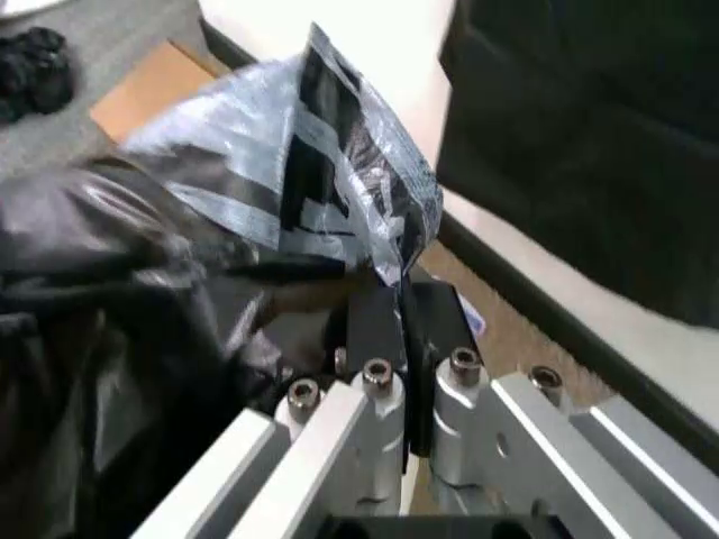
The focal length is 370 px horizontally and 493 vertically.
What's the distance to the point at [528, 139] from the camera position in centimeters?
28.4 cm.
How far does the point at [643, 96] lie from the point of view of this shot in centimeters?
21.8 cm.
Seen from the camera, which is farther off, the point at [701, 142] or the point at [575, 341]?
The point at [575, 341].
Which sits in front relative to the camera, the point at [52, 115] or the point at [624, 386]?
The point at [624, 386].
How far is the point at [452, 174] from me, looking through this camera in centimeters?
33.9 cm.
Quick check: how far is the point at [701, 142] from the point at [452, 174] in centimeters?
17.1 cm.
